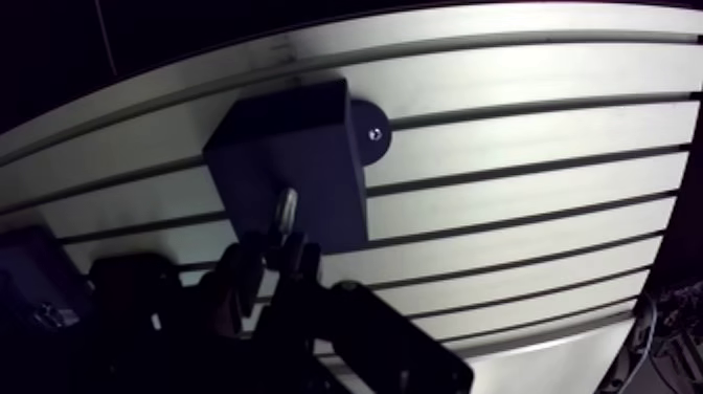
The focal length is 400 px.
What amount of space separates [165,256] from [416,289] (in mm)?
229

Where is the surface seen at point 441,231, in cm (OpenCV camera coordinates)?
(7.7, 1.9, 32.1)

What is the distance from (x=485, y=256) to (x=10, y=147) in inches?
17.18

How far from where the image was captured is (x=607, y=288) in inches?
14.37

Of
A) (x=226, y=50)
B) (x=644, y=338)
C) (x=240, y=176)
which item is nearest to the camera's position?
(x=240, y=176)

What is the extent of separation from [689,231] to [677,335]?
2.102 feet

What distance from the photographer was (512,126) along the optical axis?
26.0 centimetres

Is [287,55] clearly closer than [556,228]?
Yes

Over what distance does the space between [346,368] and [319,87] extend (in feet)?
1.021

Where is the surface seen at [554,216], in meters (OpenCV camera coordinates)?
(0.177, 0.007, 0.310)

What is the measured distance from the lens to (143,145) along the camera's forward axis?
0.268 meters

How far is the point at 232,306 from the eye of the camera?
133 millimetres

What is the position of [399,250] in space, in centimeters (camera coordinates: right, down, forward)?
(4.2, 3.5, 32.7)

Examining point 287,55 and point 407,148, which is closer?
point 287,55

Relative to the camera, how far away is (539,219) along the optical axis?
12.27 inches

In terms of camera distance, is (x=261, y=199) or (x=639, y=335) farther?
(x=639, y=335)

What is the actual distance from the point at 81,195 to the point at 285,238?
0.764 feet

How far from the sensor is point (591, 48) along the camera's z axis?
0.729 feet

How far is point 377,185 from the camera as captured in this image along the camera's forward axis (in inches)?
11.67

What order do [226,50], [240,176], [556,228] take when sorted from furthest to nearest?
[556,228], [226,50], [240,176]

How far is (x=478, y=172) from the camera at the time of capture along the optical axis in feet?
0.948

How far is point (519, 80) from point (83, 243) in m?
0.399

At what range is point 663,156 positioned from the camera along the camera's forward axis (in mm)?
269
